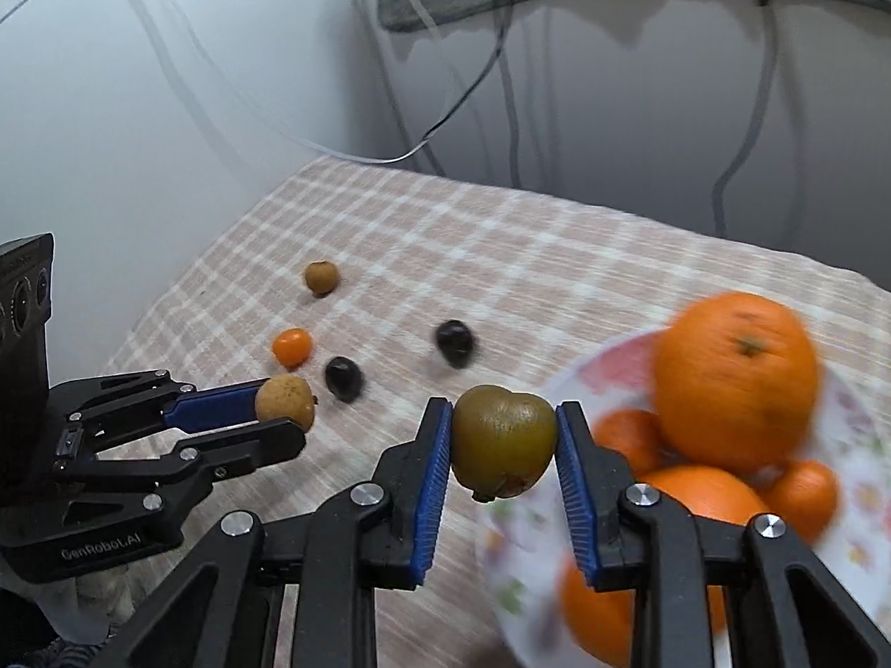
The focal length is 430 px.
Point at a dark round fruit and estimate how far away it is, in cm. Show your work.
Position in the image: (341, 375)
Edge pixels: (328, 362), (360, 394)
Size in the image = sqrt((360 - 328)**2 + (394 - 362)**2) = 45 px
Actual size ~ 2.6 cm
Depth = focal length * actual size / size in the image = 430 * 2.6 / 45 = 24.8 cm
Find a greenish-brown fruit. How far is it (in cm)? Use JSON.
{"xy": [504, 435], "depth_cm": 10.9}
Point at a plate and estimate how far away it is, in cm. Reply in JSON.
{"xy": [520, 536], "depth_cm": 14.9}
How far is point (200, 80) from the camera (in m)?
0.342
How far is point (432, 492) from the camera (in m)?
0.084
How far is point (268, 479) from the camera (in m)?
0.209
